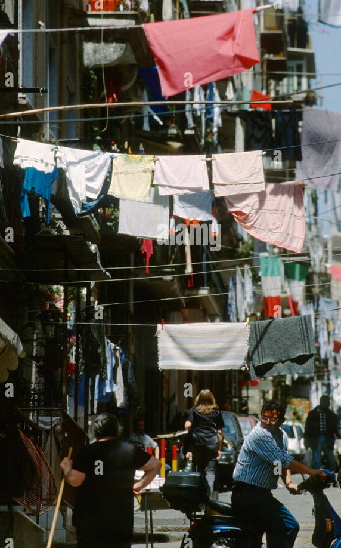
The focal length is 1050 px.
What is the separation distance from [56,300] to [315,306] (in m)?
42.1

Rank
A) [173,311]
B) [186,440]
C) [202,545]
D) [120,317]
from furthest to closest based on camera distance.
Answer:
[173,311] > [120,317] > [186,440] > [202,545]

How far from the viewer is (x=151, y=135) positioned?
81.7ft

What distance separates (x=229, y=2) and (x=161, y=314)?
56.0 feet

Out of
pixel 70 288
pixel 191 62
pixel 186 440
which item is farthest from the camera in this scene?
pixel 70 288

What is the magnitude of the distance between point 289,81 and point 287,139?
45.5m

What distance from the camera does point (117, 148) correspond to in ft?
72.1

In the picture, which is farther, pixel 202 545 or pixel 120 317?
pixel 120 317

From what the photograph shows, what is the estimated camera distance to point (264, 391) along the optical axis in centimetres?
4665

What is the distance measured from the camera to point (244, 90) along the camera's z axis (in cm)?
4768

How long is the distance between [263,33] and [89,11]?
34920 mm

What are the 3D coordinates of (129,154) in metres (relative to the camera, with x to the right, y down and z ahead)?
(-0.63, -1.82, 16.07)

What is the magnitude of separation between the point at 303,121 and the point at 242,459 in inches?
496

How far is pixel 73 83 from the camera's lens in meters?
21.3

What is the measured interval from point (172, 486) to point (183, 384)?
25.4 metres

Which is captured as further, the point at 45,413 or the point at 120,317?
the point at 120,317

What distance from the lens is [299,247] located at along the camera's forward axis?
56.1 feet

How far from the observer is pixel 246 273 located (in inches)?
1369

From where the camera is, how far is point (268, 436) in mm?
9501

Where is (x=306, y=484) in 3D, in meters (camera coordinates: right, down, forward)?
(1.22, 1.88, 9.41)

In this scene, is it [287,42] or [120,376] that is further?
[287,42]

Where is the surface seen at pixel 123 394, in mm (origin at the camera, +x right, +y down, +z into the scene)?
(-910, 2337, 20513)

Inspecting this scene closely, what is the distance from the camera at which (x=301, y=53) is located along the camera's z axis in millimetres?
68155
